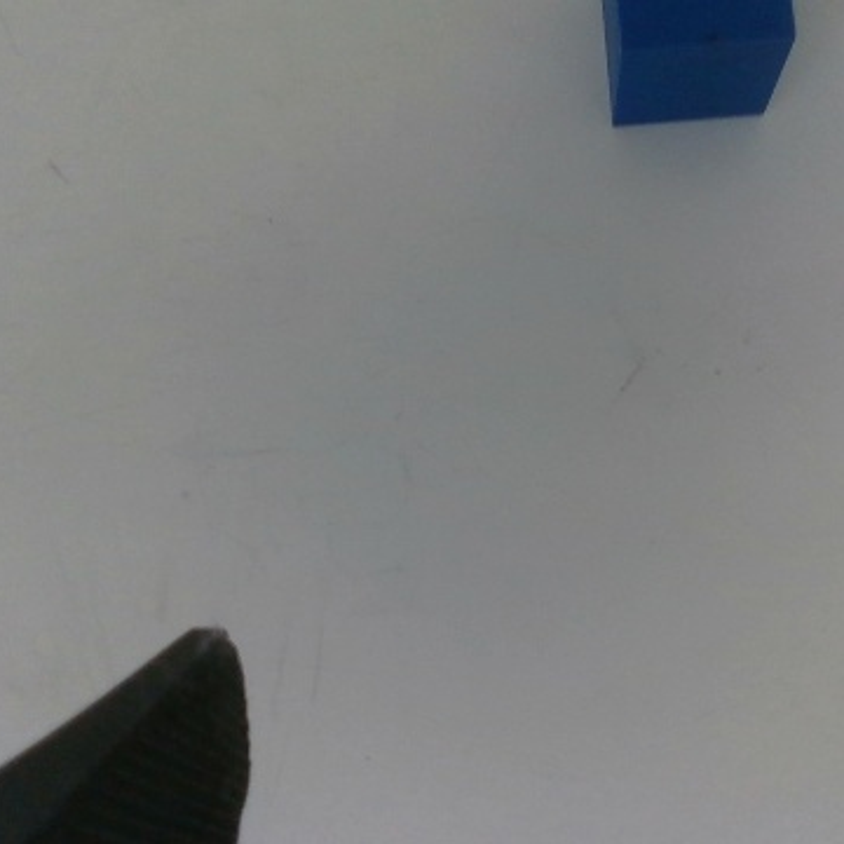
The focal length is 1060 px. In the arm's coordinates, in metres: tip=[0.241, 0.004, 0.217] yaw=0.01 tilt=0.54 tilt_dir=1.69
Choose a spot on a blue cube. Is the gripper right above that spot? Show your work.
Blue cube: at (695, 50)
Spot straight below the gripper: (578, 644)
Error right in the image ≈ 0.035 m
Error up in the image ≈ 0.172 m
Image right, in the arm's axes = (cos(yaw), sin(yaw)) = (cos(0.01), sin(0.01)) = (1.000, 0.010)
Image up, in the arm's axes = (-sin(yaw), cos(yaw)) = (-0.010, 1.000)
Move = error right × image right + error up × image up = 0.035 × (1.000, 0.010) + 0.172 × (-0.010, 1.000) = (0.033, 0.172) m
Goal = tip + move = (0.241, 0.004) + (0.033, 0.172) = (0.274, 0.176) m
Length of the move = √(0.033² + 0.172²) = 0.175 m
Lined up (within 0.02 m)? 0.175 ≥ 0.02, so no
